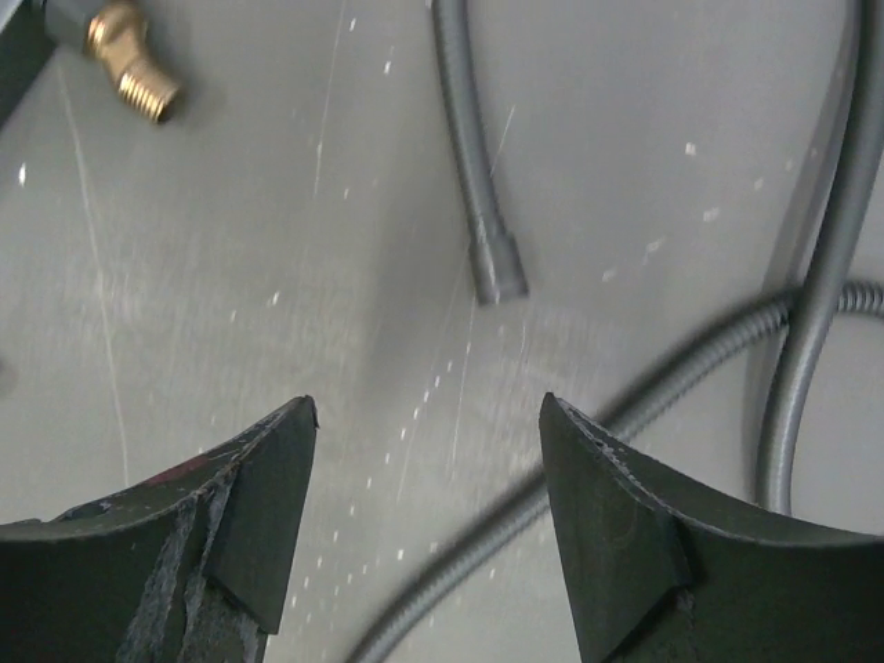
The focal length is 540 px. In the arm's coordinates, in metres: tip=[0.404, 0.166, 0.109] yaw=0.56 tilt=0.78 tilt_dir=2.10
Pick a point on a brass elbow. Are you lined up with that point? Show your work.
Brass elbow: at (118, 28)
Going straight down, the gripper lands at: (424, 363)
Gap right in the image ≈ -0.110 m
Gap up in the image ≈ 0.123 m
Image right, in the arm's axes = (cos(yaw), sin(yaw)) = (cos(0.56), sin(0.56)) = (0.847, 0.531)
Image up, in the arm's axes = (-sin(yaw), cos(yaw)) = (-0.531, 0.847)
Move = gap right × image right + gap up × image up = -0.110 × (0.847, 0.531) + 0.123 × (-0.531, 0.847) = (-0.158, 0.046) m
New position = tip + move = (0.404, 0.166) + (-0.158, 0.046) = (0.246, 0.212) m
Distance to move = √((-0.158)² + 0.046²) = 0.165 m
Lined up (within 0.02 m)? 0.165 ≥ 0.02, so no
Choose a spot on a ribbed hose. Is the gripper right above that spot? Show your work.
Ribbed hose: at (760, 321)
Going straight down, the gripper lands at: (424, 363)
Gap right in the image ≈ 0.142 m
Gap up in the image ≈ 0.022 m
Image right, in the arm's axes = (cos(yaw), sin(yaw)) = (cos(0.56), sin(0.56)) = (0.847, 0.531)
Image up, in the arm's axes = (-sin(yaw), cos(yaw)) = (-0.531, 0.847)
Move = gap right × image right + gap up × image up = 0.142 × (0.847, 0.531) + 0.022 × (-0.531, 0.847) = (0.109, 0.094) m
New position = tip + move = (0.404, 0.166) + (0.109, 0.094) = (0.513, 0.260) m
Distance to move = √(0.109² + 0.094²) = 0.144 m
Lined up (within 0.02 m)? 0.144 ≥ 0.02, so no
